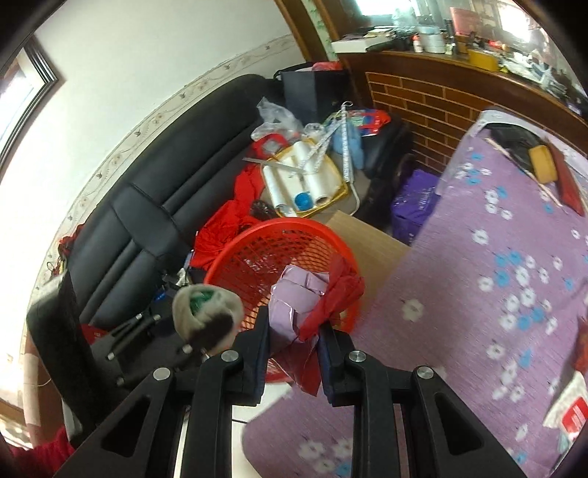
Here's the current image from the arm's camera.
<question>So how far away from us is the point at (168, 210) in this picture?</question>
<answer>roughly 35.0 inches</answer>
<question>Could you estimate how far the point at (332, 210) is from the camera?</question>
<answer>roughly 27.0 inches</answer>
<question>Depth reading at the point at (287, 226)?</question>
<answer>roughly 11.7 inches</answer>
<question>Quick check: how far is the point at (287, 226) from the point at (168, 210)?</question>
<answer>roughly 32.1 inches</answer>
<question>In this picture, how far from the camera is the point at (108, 170)?</question>
<answer>roughly 32.2 inches</answer>
<question>How far are the point at (332, 210) and the point at (221, 229) from each other?</question>
<answer>roughly 19.0 inches</answer>
